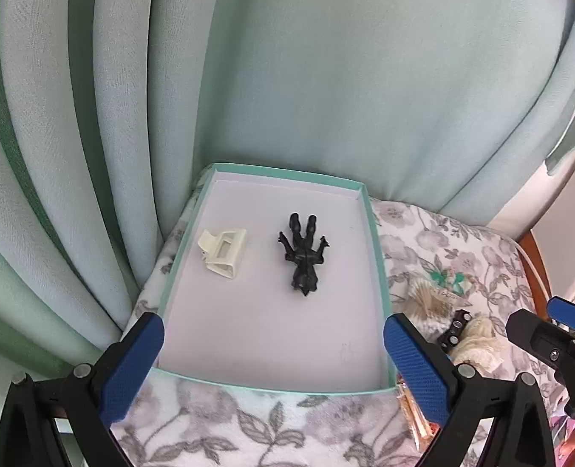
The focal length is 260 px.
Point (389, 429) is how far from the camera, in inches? about 7.6 in
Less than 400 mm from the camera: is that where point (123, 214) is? yes
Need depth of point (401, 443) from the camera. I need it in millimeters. about 183 mm
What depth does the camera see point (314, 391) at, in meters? about 0.216 m
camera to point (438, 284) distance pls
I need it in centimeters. about 31.8 cm
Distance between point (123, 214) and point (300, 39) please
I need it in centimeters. about 26.3 cm
